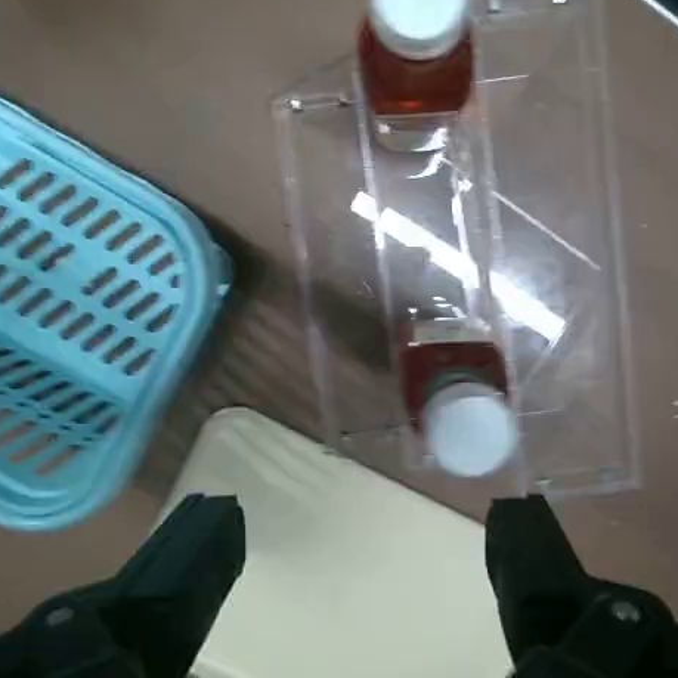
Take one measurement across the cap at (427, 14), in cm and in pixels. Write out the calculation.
Physical size ≈ 4.0 cm
Edges: (370, 14), (467, 14)
Size in the image = 467 - 370 = 97 px
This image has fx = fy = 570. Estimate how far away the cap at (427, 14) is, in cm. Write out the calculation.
Distance = focal length × physical size / size in the image = 570 × 4.0 / 97 = 23.5 cm
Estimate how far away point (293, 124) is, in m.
0.503
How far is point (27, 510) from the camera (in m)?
0.362
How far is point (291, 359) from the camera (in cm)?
53.0
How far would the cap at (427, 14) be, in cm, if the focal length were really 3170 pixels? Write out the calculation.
Distance = focal length × physical size / size in the image = 3170 × 4.0 / 97 = 130.7 cm
